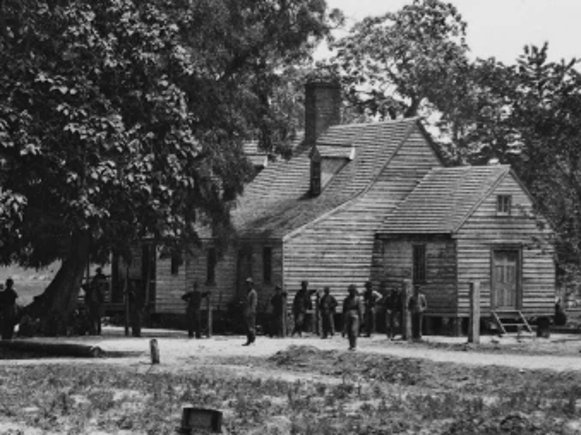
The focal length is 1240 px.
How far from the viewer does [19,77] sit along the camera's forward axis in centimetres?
2682

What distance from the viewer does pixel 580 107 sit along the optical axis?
39.3m

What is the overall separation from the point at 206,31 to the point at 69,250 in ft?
29.2

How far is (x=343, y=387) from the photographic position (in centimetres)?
1947

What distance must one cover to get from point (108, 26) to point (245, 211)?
78.1 ft

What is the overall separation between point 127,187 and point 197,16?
10605 millimetres

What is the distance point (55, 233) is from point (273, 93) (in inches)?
437

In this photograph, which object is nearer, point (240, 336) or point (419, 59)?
point (240, 336)

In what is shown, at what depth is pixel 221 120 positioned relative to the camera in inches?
1523

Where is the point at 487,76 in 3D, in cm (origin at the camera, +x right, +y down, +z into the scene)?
(1127, -815, 7293)

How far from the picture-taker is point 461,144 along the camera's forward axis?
253 ft

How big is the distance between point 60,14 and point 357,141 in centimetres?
2732

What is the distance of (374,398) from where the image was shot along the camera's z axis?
61.2 ft

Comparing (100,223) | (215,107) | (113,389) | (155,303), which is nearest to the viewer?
(113,389)

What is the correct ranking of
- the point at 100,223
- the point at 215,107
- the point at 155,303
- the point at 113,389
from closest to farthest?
the point at 113,389 < the point at 100,223 < the point at 215,107 < the point at 155,303

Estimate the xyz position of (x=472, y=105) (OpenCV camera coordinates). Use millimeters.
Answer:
(10794, -6728, 75730)

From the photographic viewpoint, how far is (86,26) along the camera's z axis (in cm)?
2768

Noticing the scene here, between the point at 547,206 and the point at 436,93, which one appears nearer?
the point at 547,206

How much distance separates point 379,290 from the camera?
47701mm

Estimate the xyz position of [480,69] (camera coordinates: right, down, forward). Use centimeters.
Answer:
(1127, -885, 7550)

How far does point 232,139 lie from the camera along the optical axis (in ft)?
130

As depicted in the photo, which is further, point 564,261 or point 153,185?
point 564,261

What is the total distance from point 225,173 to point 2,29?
13115 mm
